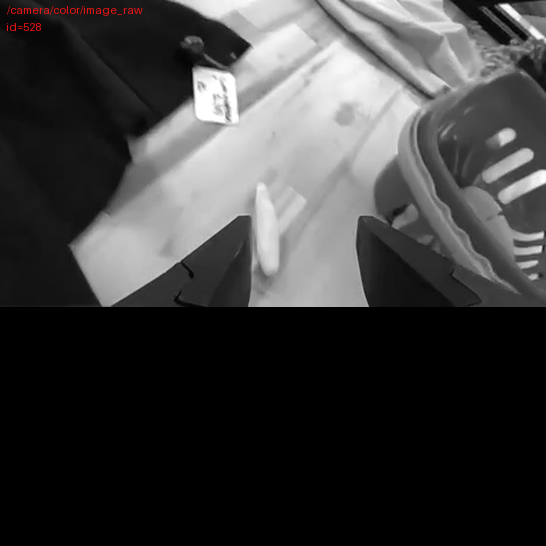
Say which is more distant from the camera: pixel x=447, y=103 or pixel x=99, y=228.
Pixel x=447, y=103
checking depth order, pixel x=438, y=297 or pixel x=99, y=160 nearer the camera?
Pixel x=438, y=297
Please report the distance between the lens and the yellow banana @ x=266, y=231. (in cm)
25.1 centimeters
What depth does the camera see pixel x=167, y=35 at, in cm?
30.8 centimeters
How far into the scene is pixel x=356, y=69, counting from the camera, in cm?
41.2 centimeters
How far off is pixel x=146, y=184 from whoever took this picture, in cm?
24.8 centimeters
